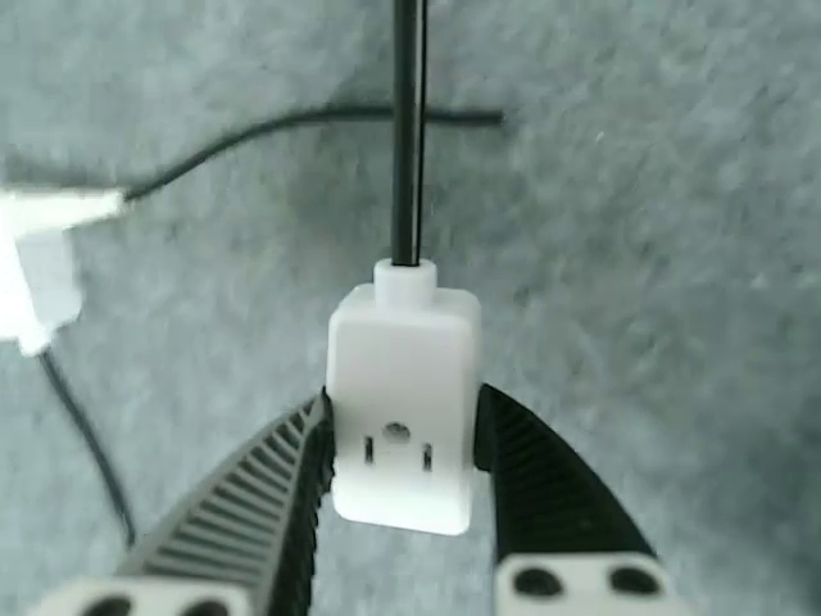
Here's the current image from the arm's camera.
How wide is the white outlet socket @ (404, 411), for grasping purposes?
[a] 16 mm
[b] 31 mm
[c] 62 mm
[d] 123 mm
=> [b] 31 mm
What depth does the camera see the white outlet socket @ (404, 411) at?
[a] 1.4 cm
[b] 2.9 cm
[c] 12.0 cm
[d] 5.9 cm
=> [c] 12.0 cm
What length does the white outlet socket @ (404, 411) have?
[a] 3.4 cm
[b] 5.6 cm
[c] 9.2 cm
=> [b] 5.6 cm
